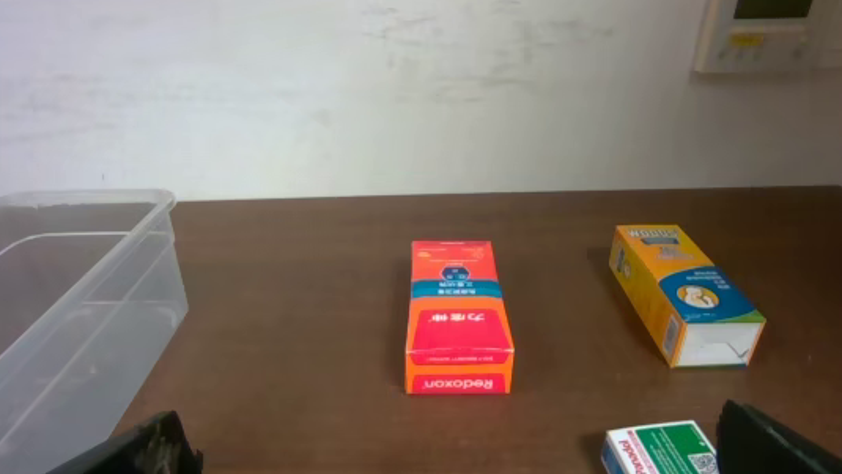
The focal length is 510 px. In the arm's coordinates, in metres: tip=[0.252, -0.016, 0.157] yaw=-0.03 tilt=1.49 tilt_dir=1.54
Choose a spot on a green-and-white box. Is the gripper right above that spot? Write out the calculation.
Green-and-white box: pixel (658, 457)
Where the gripper would land: below the picture
Offset right in the picture: about 0.117 m
Offset up in the picture: about 0.114 m
Picture right, in the arm's axes = (cos(yaw), sin(yaw)) = (cos(-0.03), sin(-0.03)) = (1.000, -0.030)
Picture up, in the arm's axes = (-sin(yaw), cos(yaw)) = (0.030, 1.000)
Move = offset right * picture right + offset up * picture up = 0.117 * (1.000, -0.030) + 0.114 * (0.030, 1.000) = (0.120, 0.110) m
New position = tip + move = (0.252, -0.016) + (0.120, 0.110) = (0.372, 0.094) m
Length of the move = sqrt(0.120^2 + 0.110^2) = 0.163 m
Lined up (within 0.02 m)? 0.163 >= 0.02, so no
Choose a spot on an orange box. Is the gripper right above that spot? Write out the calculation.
Orange box: pixel (458, 347)
Where the gripper would land: below the picture
Offset right in the picture: about 0.015 m
Offset up in the picture: about 0.187 m
Picture right, in the arm's axes = (cos(yaw), sin(yaw)) = (cos(-0.03), sin(-0.03)) = (1.000, -0.030)
Picture up, in the arm's axes = (-sin(yaw), cos(yaw)) = (0.030, 1.000)
Move = offset right * picture right + offset up * picture up = 0.015 * (1.000, -0.030) + 0.187 * (0.030, 1.000) = (0.021, 0.187) m
New position = tip + move = (0.252, -0.016) + (0.021, 0.187) = (0.273, 0.171) m
Length of the move = sqrt(0.021^2 + 0.187^2) = 0.188 m
Lined up (within 0.02 m)? 0.188 >= 0.02, so no
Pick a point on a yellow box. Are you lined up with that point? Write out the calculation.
Yellow box: pixel (704, 322)
Where the gripper would land: below the picture
Offset right in the picture: about 0.179 m
Offset up in the picture: about 0.206 m
Picture right, in the arm's axes = (cos(yaw), sin(yaw)) = (cos(-0.03), sin(-0.03)) = (1.000, -0.030)
Picture up, in the arm's axes = (-sin(yaw), cos(yaw)) = (0.030, 1.000)
Move = offset right * picture right + offset up * picture up = 0.179 * (1.000, -0.030) + 0.206 * (0.030, 1.000) = (0.185, 0.201) m
New position = tip + move = (0.252, -0.016) + (0.185, 0.201) = (0.437, 0.185) m
Length of the move = sqrt(0.185^2 + 0.201^2) = 0.273 m
Lined up (within 0.02 m)? 0.273 >= 0.02, so no
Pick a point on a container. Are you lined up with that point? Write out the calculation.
Container: pixel (32, 248)
Where the gripper would land: below the picture
Offset right in the picture: about -0.310 m
Offset up in the picture: about 0.277 m
Picture right, in the arm's axes = (cos(yaw), sin(yaw)) = (cos(-0.03), sin(-0.03)) = (1.000, -0.030)
Picture up, in the arm's axes = (-sin(yaw), cos(yaw)) = (0.030, 1.000)
Move = offset right * picture right + offset up * picture up = -0.310 * (1.000, -0.030) + 0.277 * (0.030, 1.000) = (-0.302, 0.286) m
New position = tip + move = (0.252, -0.016) + (-0.302, 0.286) = (-0.050, 0.270) m
Length of the move = sqrt((-0.302)^2 + 0.286^2) = 0.416 m
Lined up (within 0.02 m)? 0.416 >= 0.02, so no
